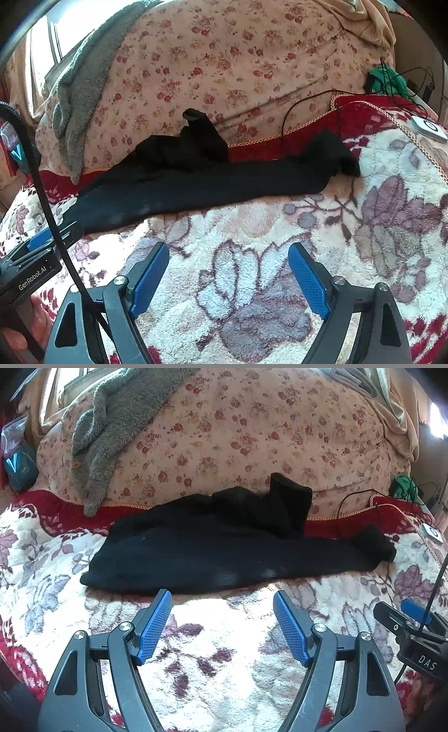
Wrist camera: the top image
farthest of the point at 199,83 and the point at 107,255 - The point at 199,83
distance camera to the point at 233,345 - 5 inches
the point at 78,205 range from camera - 11 inches
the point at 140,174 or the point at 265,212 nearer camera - The point at 265,212
